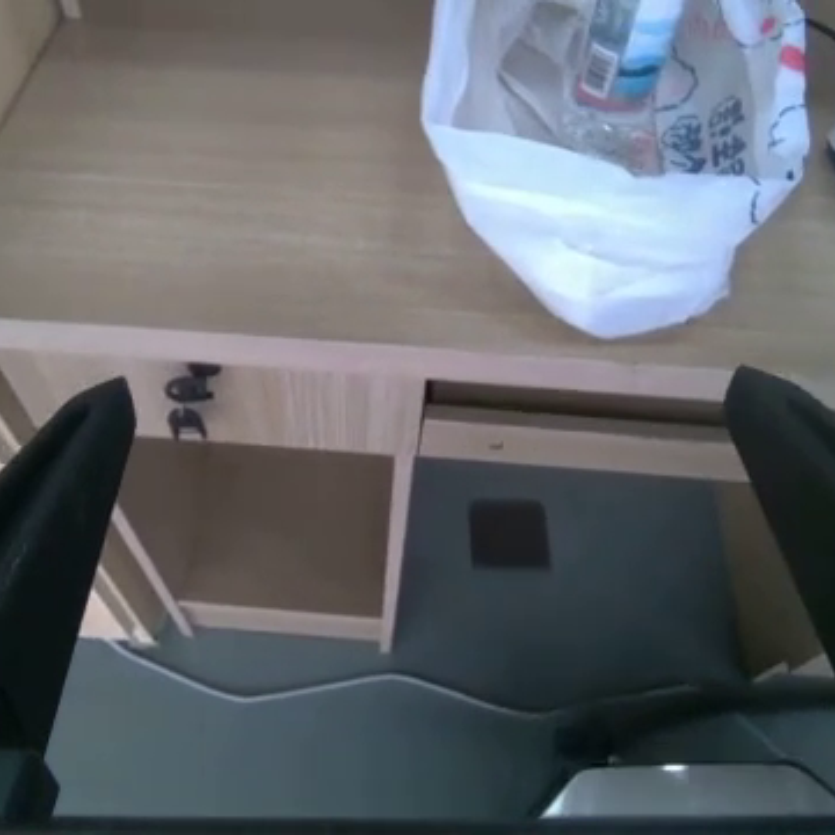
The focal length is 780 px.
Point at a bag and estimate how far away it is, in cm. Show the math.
Position in the image: (611, 186)
Edge pixels: (446, 169), (801, 169)
Size in pixels = 801 − 446 = 355 px
Physical size ≈ 19.6 cm
Distance = focal length × physical size ÷ size in pixels = 780 × 19.6 ÷ 355 = 43.1 cm
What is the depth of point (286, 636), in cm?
104.7
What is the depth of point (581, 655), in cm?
103.5
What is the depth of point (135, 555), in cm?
81.2
